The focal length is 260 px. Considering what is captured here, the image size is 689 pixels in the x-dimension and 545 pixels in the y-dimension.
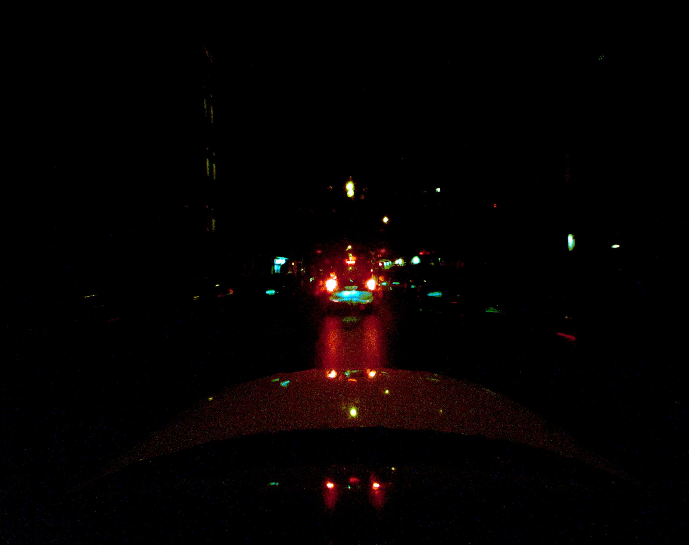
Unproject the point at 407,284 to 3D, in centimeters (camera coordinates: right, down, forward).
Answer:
(250, 58, 1108)

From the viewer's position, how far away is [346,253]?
33.0 ft

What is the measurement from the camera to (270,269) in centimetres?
2528

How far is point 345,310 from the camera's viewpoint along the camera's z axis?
32.4ft

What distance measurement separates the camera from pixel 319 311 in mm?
9921

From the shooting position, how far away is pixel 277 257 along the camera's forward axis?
81.6ft

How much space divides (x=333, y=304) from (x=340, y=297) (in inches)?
15.5

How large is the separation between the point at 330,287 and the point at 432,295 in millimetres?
3989

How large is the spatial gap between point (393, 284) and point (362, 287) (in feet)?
14.4

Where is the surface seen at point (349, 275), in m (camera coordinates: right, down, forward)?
(0.01, 0.16, 9.98)

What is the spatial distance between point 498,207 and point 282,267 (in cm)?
2231

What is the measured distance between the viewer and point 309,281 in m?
29.2

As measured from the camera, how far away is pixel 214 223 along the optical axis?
1627cm

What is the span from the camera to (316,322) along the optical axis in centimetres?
785

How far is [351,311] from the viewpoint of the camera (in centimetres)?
977

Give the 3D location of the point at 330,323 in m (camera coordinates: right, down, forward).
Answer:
(-0.56, 1.53, 7.60)

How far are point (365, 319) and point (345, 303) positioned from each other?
1915mm
